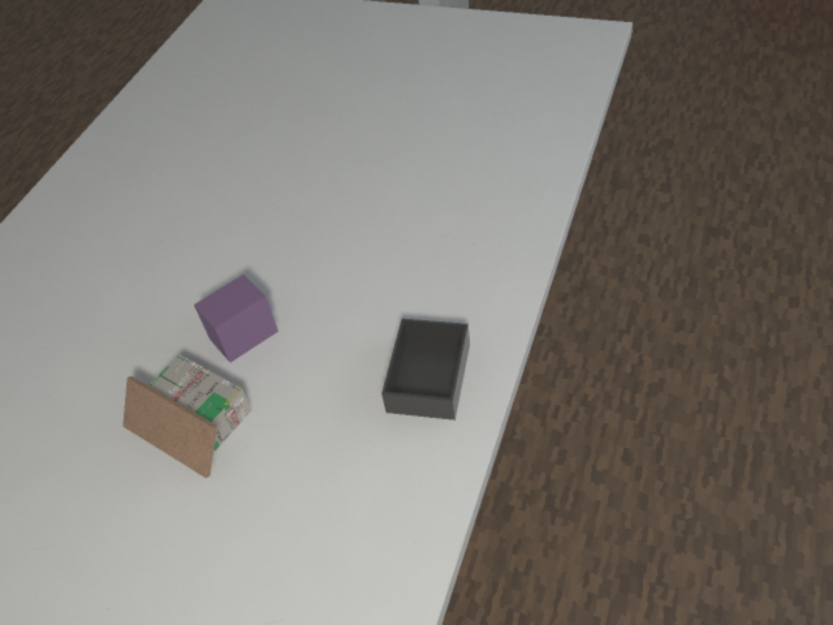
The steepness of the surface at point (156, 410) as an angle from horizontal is 58 degrees.
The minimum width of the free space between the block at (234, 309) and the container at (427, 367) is 18cm.
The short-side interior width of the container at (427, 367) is 8cm.
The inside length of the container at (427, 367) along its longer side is 11cm.
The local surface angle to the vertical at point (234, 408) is 1 degree.
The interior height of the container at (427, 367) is 4cm.
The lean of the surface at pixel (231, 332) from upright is 0 degrees.
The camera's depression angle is 49 degrees.
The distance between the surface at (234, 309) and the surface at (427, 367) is 26cm.
